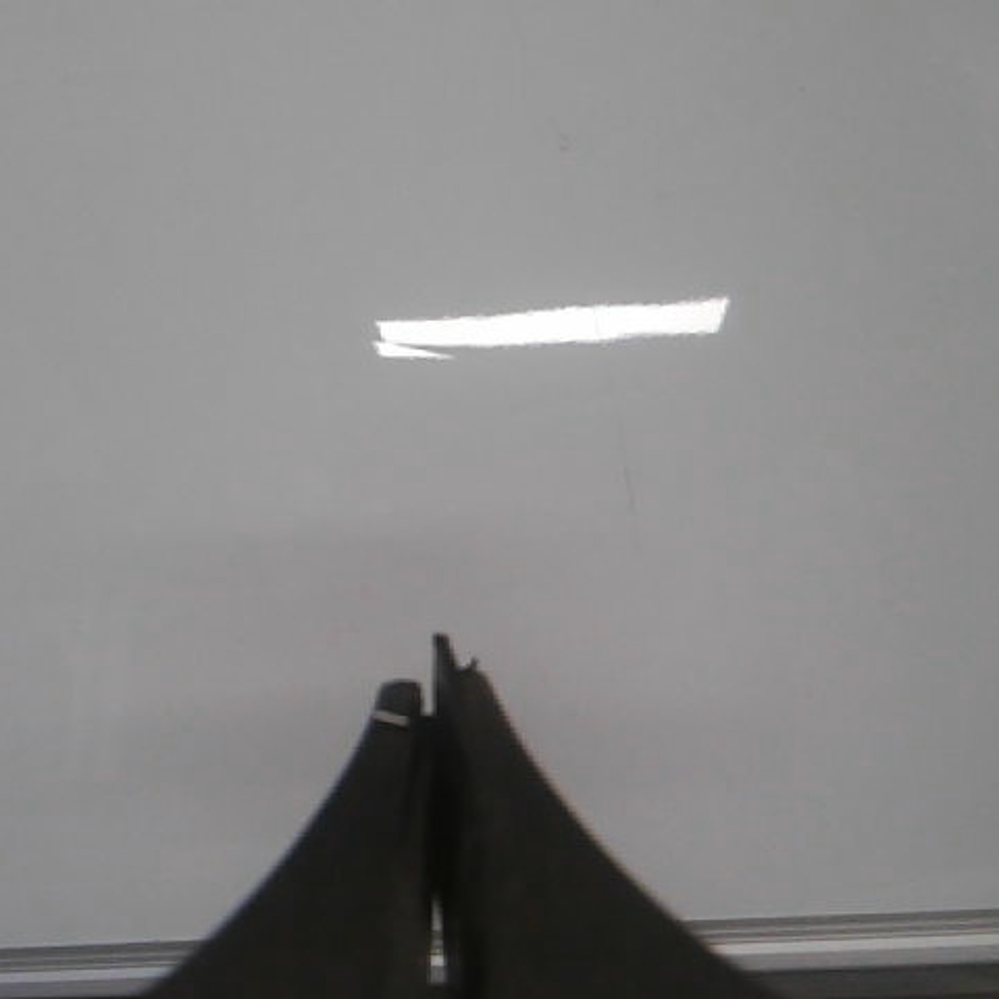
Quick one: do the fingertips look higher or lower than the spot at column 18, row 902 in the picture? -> higher
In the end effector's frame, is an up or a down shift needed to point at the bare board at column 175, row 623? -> down
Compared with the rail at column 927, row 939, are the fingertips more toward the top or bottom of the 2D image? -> top
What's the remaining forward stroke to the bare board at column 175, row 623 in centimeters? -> 22.4
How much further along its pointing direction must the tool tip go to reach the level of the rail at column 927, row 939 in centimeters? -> 19.5
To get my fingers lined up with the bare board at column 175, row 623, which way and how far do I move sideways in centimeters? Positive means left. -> 9.1
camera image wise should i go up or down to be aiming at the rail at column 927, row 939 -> down
